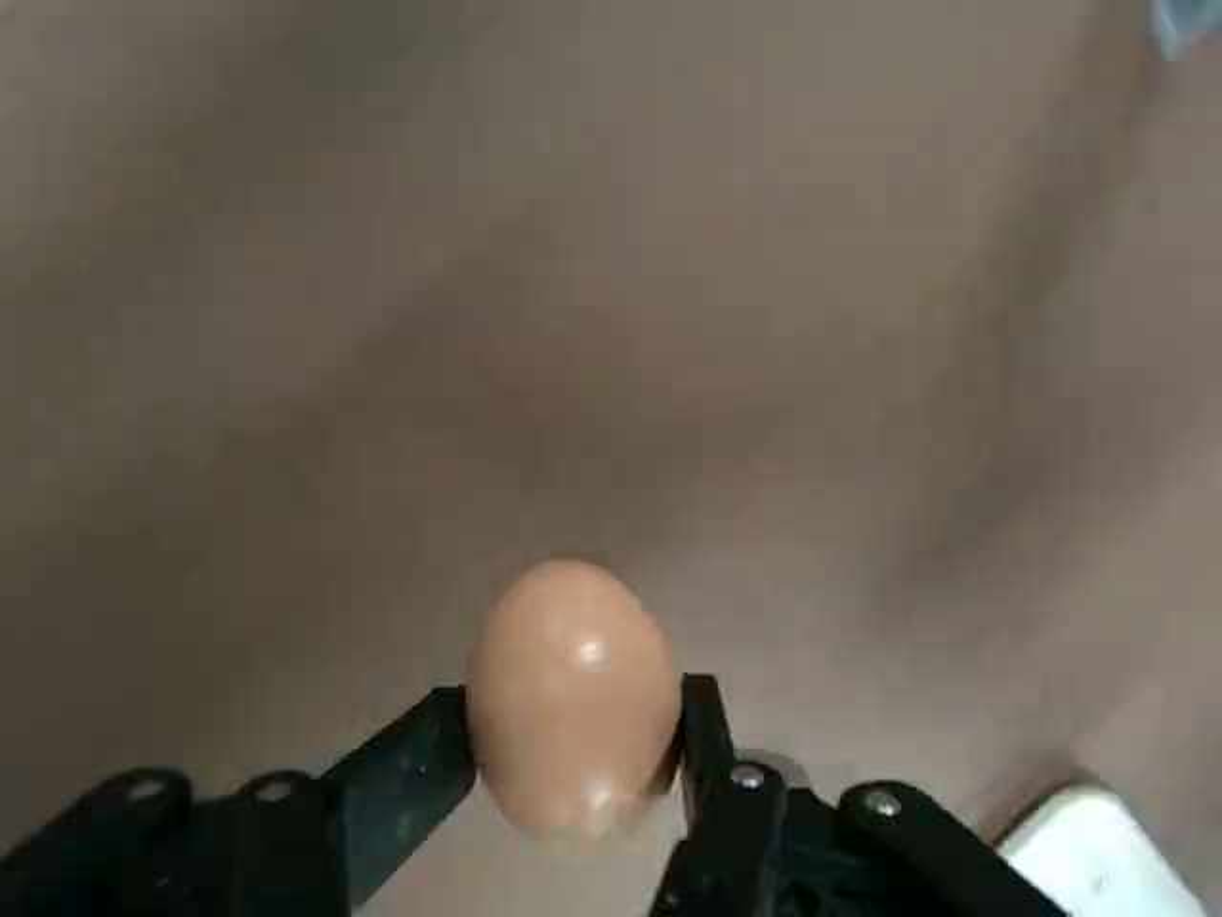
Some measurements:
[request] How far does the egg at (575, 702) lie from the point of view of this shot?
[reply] Approx. 13.4 centimetres.
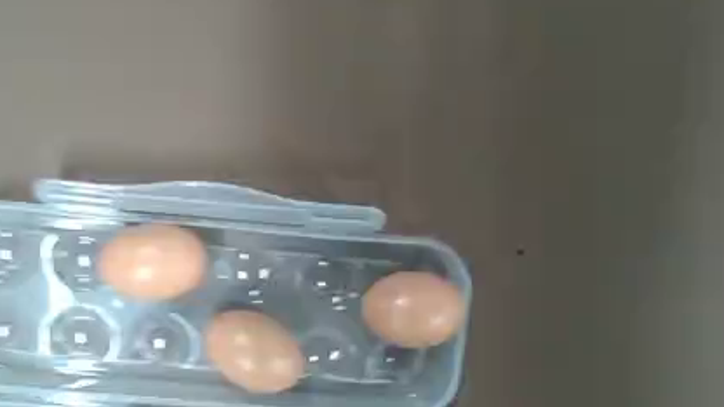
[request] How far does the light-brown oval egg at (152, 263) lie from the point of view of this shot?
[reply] Approx. 35.7 centimetres.
